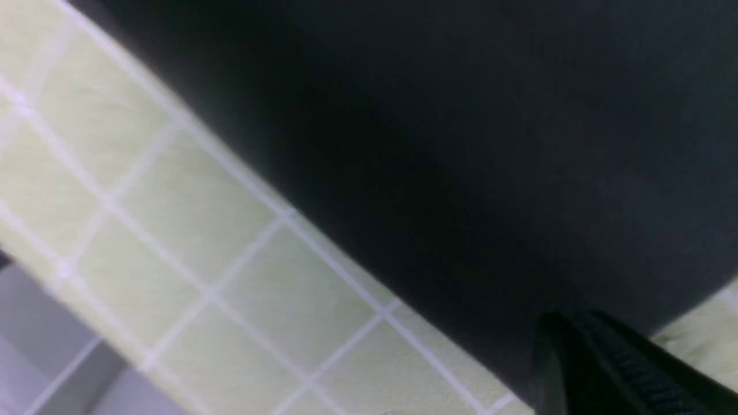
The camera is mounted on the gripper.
The distance between the lens and pixel (106, 123) is 184 millimetres.
Measured from the camera, pixel (546, 243) is 151 millimetres away.
The camera is separated from pixel (256, 208) by 177 millimetres.
In this image, the depth of pixel (183, 109) is roughly 174 millimetres.
Along the camera's viewing axis, pixel (132, 138) is 183 millimetres out.
Pixel (189, 154) sits 178 millimetres from the camera.
